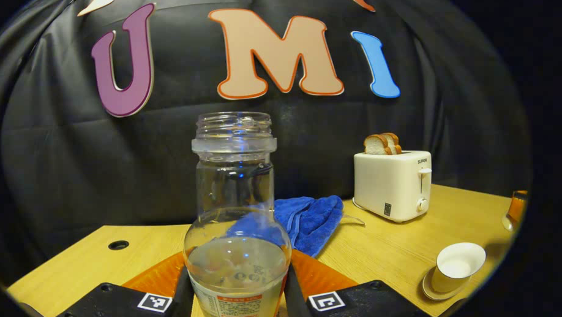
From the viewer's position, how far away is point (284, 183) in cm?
46.7

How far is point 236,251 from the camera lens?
0.266 ft

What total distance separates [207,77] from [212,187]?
0.382 m

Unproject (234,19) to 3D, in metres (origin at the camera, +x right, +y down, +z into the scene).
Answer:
(-0.088, -0.394, 0.361)

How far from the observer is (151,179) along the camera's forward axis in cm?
37.4

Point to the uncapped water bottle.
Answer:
[236, 227]

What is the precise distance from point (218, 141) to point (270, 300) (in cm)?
10.6

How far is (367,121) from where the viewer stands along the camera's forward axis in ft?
1.701

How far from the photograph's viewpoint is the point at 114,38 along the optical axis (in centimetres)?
26.8

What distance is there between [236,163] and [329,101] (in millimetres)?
443

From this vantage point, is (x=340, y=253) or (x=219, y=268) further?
(x=340, y=253)

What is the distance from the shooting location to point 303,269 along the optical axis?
10.1 cm

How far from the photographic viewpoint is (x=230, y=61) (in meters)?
0.377

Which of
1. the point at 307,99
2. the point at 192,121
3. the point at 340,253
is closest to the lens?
the point at 340,253

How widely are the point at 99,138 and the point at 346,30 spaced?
79.1 cm

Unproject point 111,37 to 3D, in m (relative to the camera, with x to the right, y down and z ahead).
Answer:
(-0.406, -0.377, 0.261)

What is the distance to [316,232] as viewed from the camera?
11.82 inches

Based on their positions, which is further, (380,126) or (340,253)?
(380,126)
